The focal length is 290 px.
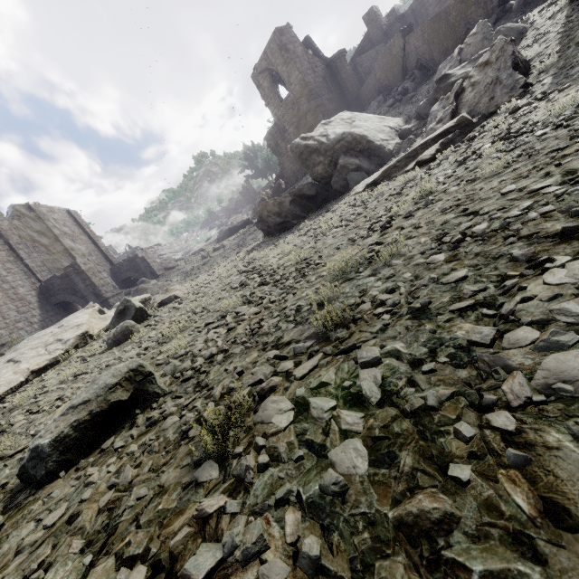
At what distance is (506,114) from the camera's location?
655cm

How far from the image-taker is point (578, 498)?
718mm

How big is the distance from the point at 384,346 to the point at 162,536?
141cm

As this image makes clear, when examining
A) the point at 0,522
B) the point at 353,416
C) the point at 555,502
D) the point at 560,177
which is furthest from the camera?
the point at 560,177

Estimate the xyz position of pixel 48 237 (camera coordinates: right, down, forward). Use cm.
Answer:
(-1899, -410, 2280)

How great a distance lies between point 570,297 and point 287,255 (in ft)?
20.4

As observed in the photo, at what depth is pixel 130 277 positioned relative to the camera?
30188 millimetres

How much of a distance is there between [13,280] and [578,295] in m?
24.7

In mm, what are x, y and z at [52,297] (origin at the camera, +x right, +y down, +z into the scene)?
(-15868, 514, 19344)

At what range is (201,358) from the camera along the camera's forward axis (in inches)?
124

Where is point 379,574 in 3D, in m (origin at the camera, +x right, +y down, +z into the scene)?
(0.24, 0.77, 0.79)

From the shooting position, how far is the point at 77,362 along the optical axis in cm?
695

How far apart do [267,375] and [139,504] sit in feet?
3.22

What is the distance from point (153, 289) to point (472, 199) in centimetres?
1653

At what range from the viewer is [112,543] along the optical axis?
138 cm

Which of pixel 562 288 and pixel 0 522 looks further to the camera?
pixel 0 522

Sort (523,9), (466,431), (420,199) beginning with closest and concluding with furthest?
1. (466,431)
2. (420,199)
3. (523,9)

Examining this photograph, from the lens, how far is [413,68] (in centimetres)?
1872

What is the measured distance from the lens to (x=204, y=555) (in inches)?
41.3

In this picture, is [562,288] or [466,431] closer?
[466,431]

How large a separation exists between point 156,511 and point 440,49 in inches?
903

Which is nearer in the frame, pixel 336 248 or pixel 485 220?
pixel 485 220

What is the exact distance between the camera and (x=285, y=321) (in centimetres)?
294
